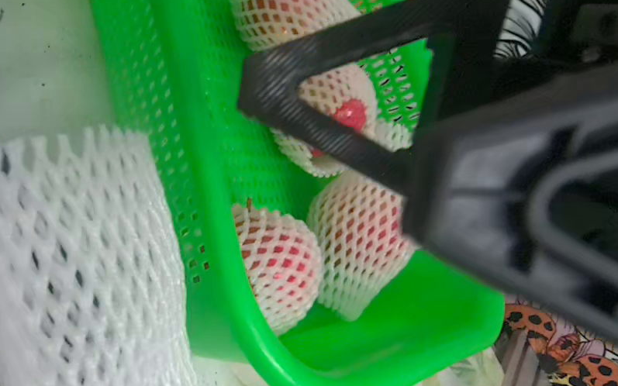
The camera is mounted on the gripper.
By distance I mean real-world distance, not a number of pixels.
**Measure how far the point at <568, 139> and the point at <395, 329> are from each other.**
280 millimetres

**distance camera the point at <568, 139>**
84 millimetres

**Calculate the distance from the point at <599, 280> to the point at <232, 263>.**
129 millimetres

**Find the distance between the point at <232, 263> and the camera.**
199 millimetres

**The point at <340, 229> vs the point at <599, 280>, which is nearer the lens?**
The point at <599, 280>

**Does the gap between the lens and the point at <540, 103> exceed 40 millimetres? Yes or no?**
Yes

